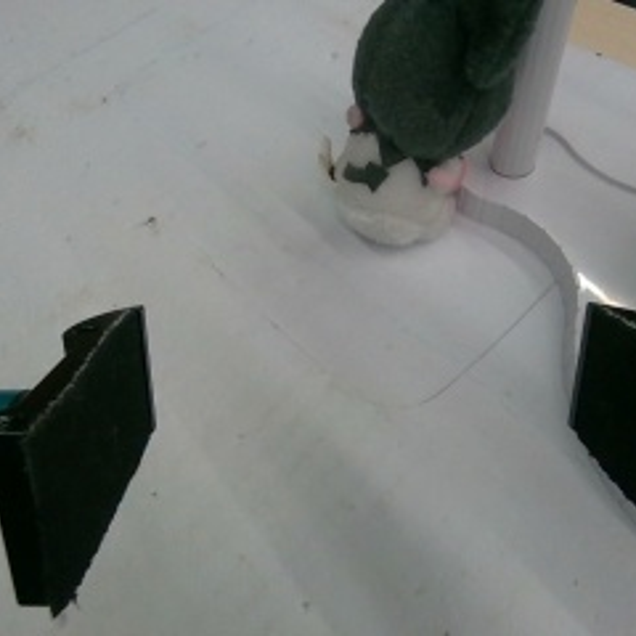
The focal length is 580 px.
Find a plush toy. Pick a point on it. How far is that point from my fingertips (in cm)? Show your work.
Where the fingertips would meet: at (347, 351), depth ~ 11.2 cm
Plush toy: at (441, 46), depth ~ 18.9 cm
Forward = object depth - fingertip depth = 18.9 - 11.2 = 7.7 cm
Right of the fingertips ~ 3.7 cm
Down from the fingertips ~ -9.6 cm
Distance = sqrt(forward**2 + right**2 + down**2) = sqrt(7.7**2 + 3.7**2 + (-9.6)**2) = 12.9 cm
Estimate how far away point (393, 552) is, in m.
0.194
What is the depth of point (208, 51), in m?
0.370
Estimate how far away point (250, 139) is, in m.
0.318
